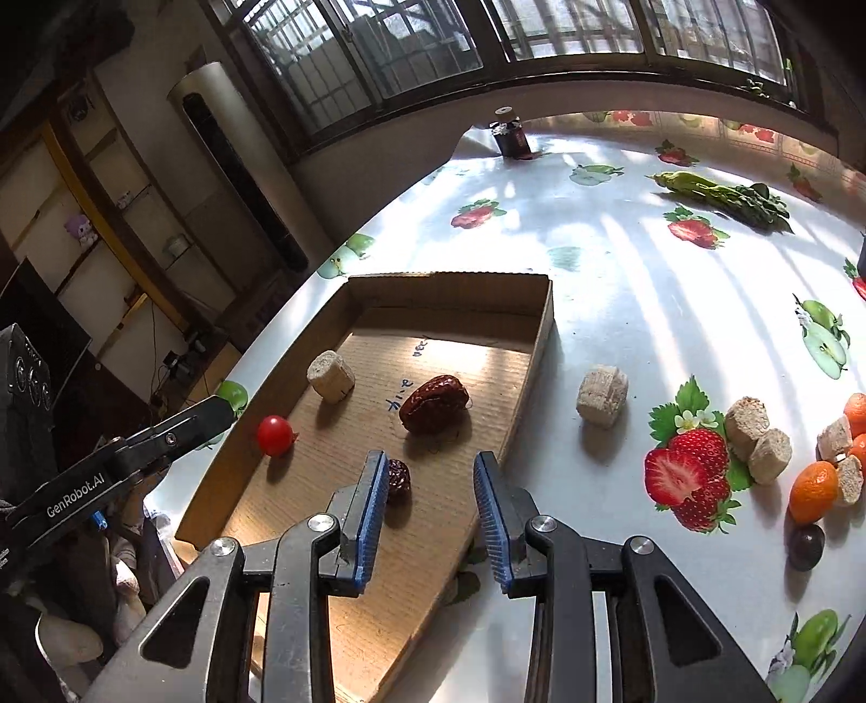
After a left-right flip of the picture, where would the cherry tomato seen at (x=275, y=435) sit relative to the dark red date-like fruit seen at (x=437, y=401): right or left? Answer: right
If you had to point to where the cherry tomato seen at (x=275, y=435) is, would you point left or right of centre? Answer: left
